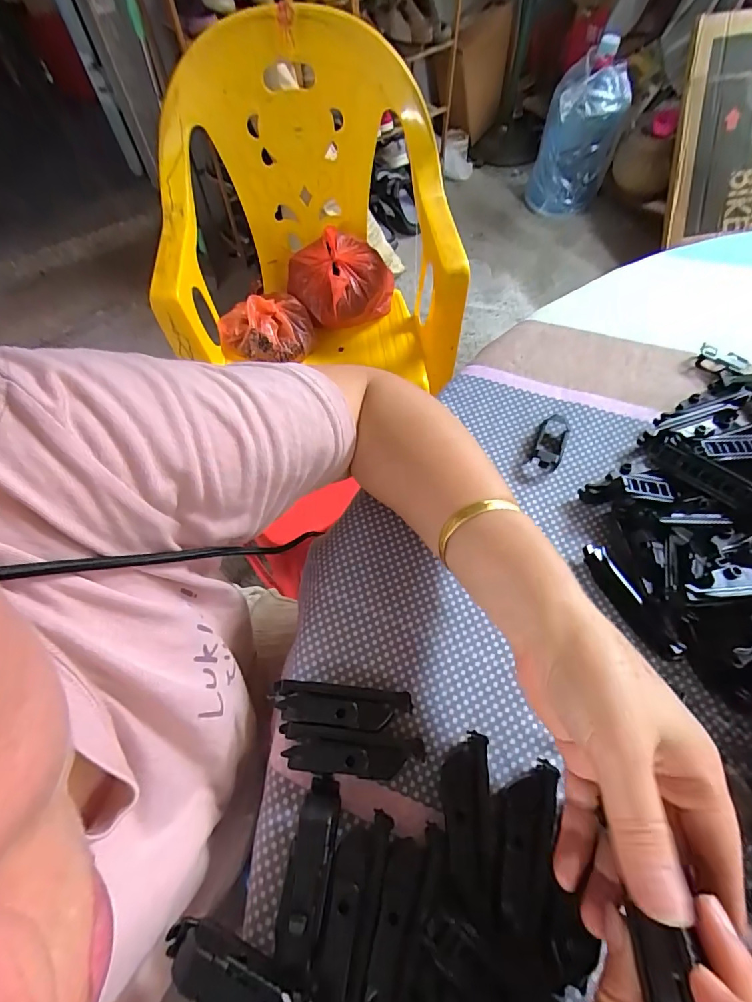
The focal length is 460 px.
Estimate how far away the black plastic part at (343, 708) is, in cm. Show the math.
Opposite edges: (274, 698), (411, 713)
Real span: about 8.0 cm
Span in the image = sqrt((411 - 274)^2 + (713 - 698)^2) = 138 px
Distance = focal length * real span / span in the image = 460 * 8.0 / 138 = 26.7 cm
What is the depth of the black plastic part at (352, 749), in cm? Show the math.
Opposite edges: (285, 749), (422, 759)
Real span: about 7.7 cm
Span in the image = sqrt((422 - 285)^2 + (759 - 749)^2) = 137 px
Distance = focal length * real span / span in the image = 460 * 7.7 / 137 = 25.9 cm
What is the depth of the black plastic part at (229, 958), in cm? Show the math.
Opposite edges: (168, 933), (291, 1001)
Real span: about 6.6 cm
Span in the image = sqrt((291 - 168)^2 + (1001 - 933)^2) = 141 px
Distance = focal length * real span / span in the image = 460 * 6.6 / 141 = 21.5 cm
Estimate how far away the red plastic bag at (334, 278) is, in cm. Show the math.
Opposite edges: (309, 245), (376, 320)
Real span: about 21.6 cm
Span in the image = sqrt((376 - 309)^2 + (320 - 245)^2) = 101 px
Distance = focal length * real span / span in the image = 460 * 21.6 / 101 = 98.4 cm
